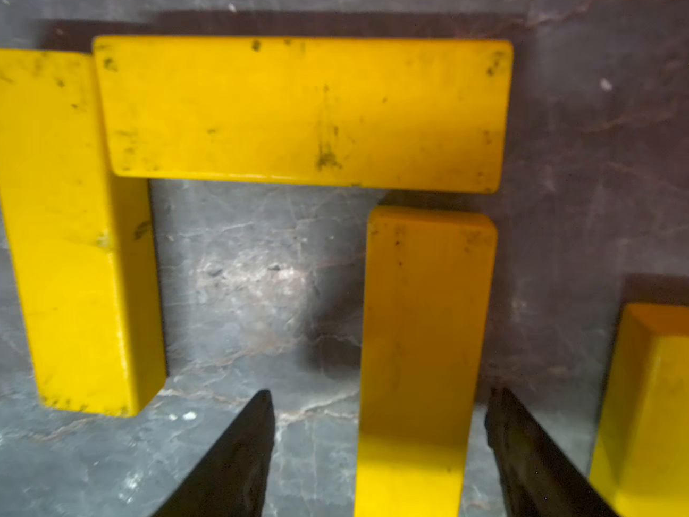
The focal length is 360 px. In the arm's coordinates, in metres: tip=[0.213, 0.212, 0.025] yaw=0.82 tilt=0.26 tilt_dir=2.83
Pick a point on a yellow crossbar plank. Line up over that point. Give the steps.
Yellow crossbar plank: pixel (304, 113)
Where the gripper would land: (381, 415)
Gap right in the picture ≈ -0.019 m
Gap up in the picture ≈ 0.073 m
Picture right, in the arm's axes = (cos(yaw), sin(yaw)) = (cos(0.82), sin(0.82)) = (0.682, 0.731)
Picture up, in the arm's axes = (-sin(yaw), cos(yaw)) = (-0.731, 0.682)
Move = gap right * picture right + gap up * picture up = -0.019 * (0.682, 0.731) + 0.073 * (-0.731, 0.682) = (-0.066, 0.036) m
Target = tip + move = (0.213, 0.212) + (-0.066, 0.036) = (0.147, 0.248) m
Distance to move = sqrt((-0.066)^2 + 0.036^2) = 0.075 m
Already lined up (within 0.02 m)? 0.075 >= 0.02, so no
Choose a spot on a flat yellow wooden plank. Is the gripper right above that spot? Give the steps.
Flat yellow wooden plank: pixel (421, 319)
Where the gripper would land: (381, 415)
Gap right in the picture ≈ 0.009 m
Gap up in the picture ≈ 0.027 m
Picture right, in the arm's axes = (cos(yaw), sin(yaw)) = (cos(0.82), sin(0.82)) = (0.682, 0.731)
Picture up, in the arm's axes = (-sin(yaw), cos(yaw)) = (-0.731, 0.682)
Move = gap right * picture right + gap up * picture up = 0.009 * (0.682, 0.731) + 0.027 * (-0.731, 0.682) = (-0.014, 0.025) m
Target = tip + move = (0.213, 0.212) + (-0.014, 0.025) = (0.199, 0.237) m
Distance to move = sqrt((-0.014)^2 + 0.025^2) = 0.029 m
Lined up (within 0.02 m)? 0.029 >= 0.02, so no
